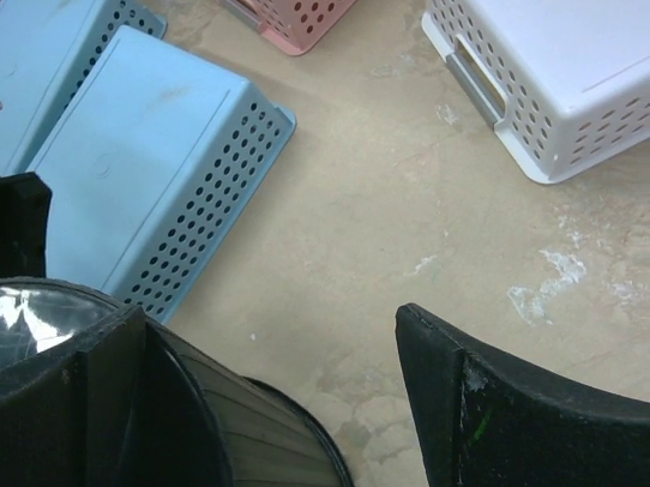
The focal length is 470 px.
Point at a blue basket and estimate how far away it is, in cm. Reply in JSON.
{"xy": [161, 150], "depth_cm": 41.8}
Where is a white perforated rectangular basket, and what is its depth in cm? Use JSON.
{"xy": [547, 46], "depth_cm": 30.3}
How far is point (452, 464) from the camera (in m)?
0.101
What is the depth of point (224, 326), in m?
0.446
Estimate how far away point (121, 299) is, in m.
0.414
